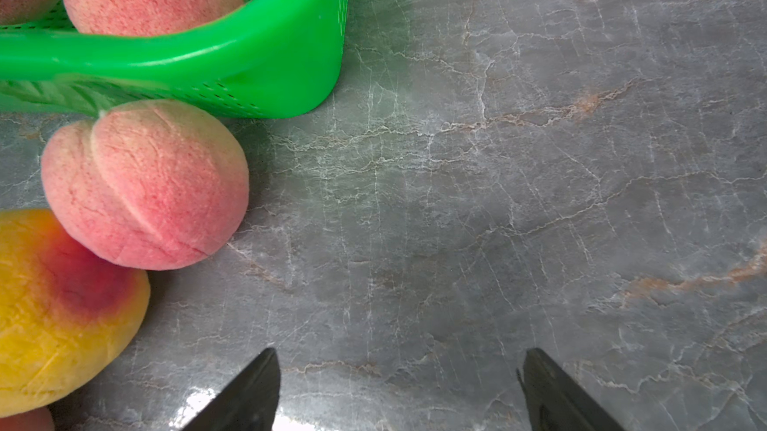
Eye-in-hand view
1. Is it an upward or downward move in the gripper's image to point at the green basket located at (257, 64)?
up
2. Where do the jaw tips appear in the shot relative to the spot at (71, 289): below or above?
below
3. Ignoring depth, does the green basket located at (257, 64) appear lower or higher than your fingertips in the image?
higher
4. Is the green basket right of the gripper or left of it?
left
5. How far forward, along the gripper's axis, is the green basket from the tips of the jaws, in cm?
5.3 centimetres
